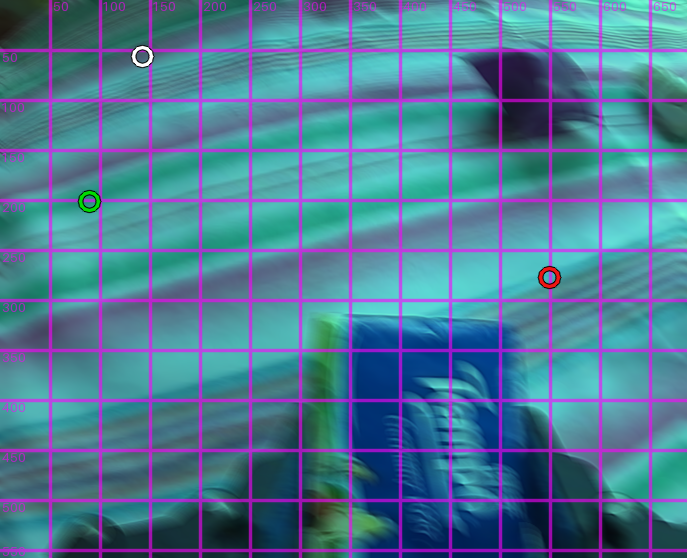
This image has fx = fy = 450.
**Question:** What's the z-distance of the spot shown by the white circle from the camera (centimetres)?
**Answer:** 22.9 cm

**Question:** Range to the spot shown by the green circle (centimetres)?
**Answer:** 17.2 cm

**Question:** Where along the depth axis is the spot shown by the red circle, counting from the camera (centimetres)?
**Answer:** 15.2 cm

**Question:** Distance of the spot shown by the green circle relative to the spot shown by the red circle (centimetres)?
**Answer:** 19.1 cm

